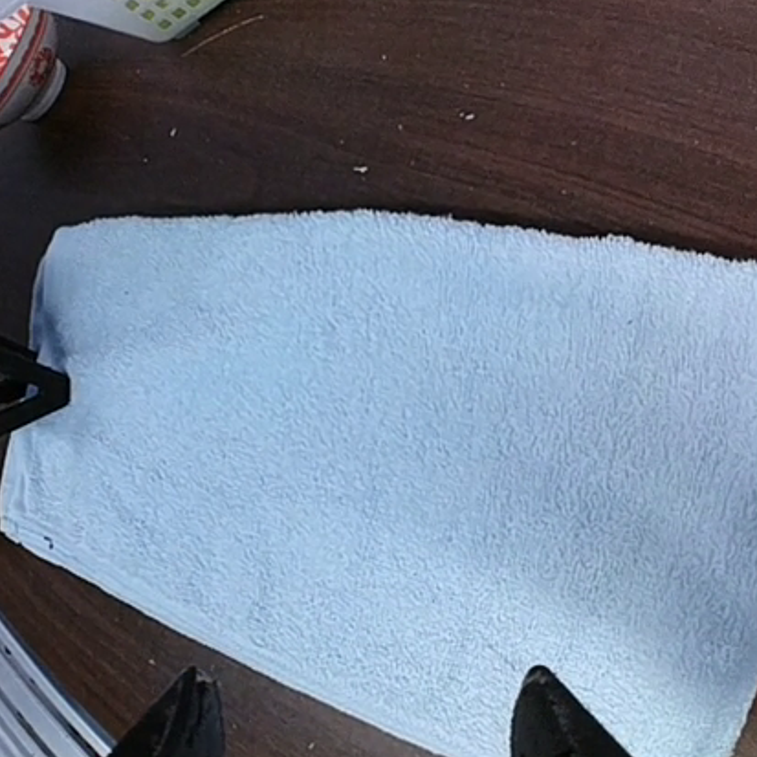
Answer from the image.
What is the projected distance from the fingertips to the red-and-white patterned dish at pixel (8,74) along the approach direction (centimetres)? Approx. 29.3 cm
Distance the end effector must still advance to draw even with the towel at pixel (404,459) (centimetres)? Approx. 11.4 cm
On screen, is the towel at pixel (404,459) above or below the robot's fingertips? Above
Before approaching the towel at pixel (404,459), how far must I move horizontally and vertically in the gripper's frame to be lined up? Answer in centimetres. Right by 1.5 cm / down by 2.3 cm
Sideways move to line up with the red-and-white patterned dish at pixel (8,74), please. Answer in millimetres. Left by 214 mm
